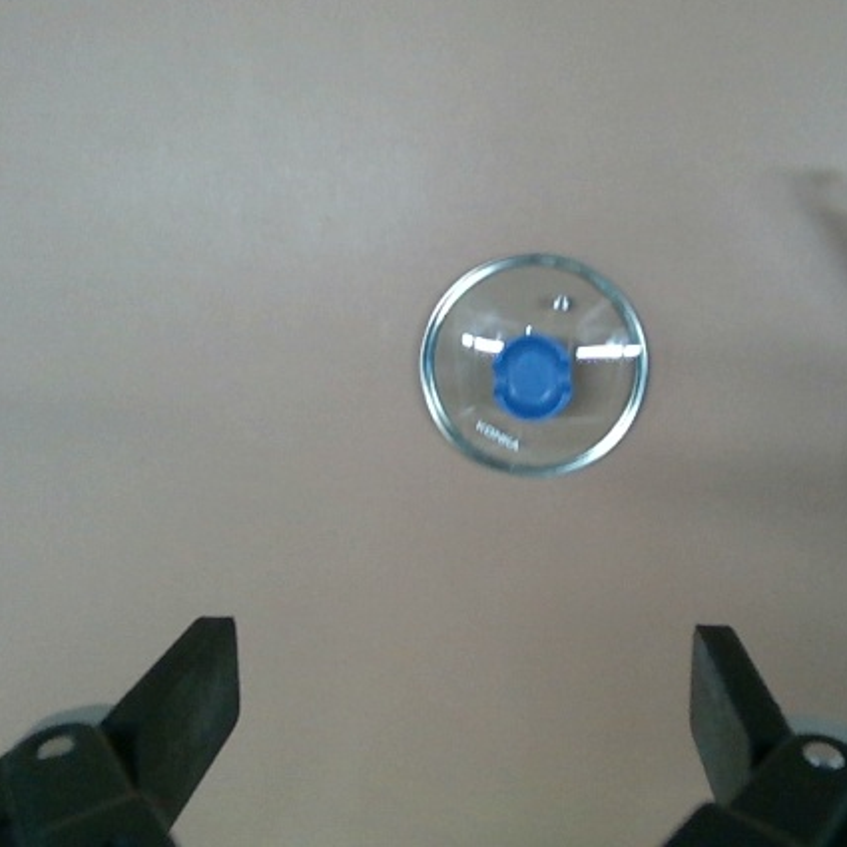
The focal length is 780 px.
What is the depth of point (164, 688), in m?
0.12
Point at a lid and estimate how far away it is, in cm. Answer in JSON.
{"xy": [533, 367], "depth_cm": 53.9}
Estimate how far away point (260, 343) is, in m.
0.60
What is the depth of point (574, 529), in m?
0.62
